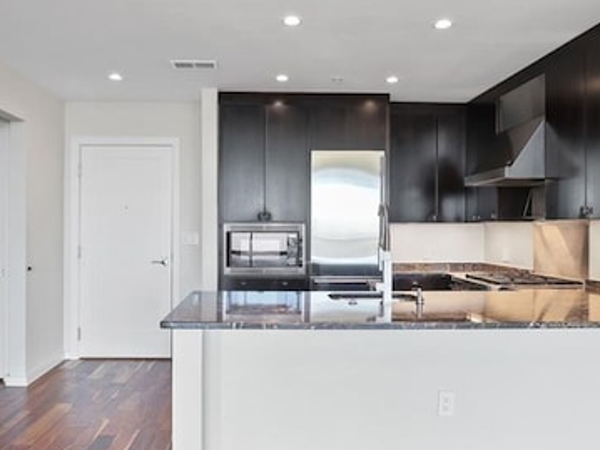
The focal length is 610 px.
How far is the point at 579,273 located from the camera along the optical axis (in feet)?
14.6

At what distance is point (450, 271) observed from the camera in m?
5.87

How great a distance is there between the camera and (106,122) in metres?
5.53

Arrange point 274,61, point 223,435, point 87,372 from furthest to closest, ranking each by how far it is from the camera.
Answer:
point 87,372 → point 274,61 → point 223,435

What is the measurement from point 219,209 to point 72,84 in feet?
5.05

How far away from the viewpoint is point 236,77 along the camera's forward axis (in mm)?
4630

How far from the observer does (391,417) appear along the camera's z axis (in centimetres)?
275

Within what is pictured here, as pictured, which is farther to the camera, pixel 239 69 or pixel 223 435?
pixel 239 69

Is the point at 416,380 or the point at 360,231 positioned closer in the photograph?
the point at 416,380

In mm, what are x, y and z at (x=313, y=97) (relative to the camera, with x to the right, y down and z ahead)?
(107, -1067, 5164)

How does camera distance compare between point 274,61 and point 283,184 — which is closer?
point 274,61

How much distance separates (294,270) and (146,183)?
164 cm

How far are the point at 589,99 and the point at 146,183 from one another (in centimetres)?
368

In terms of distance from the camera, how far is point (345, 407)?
2737mm

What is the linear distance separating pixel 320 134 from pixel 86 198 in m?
2.22

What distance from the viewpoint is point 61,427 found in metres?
3.62

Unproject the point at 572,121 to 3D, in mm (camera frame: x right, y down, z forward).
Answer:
(1594, -606, 3656)

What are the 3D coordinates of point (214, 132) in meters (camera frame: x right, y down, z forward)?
(-0.70, -0.75, 5.00)

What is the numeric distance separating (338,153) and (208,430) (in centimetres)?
298

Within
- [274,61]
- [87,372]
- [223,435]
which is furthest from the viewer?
[87,372]

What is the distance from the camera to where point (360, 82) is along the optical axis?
4838 millimetres

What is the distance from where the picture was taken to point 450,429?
9.13 ft

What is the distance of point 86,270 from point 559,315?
13.7 feet
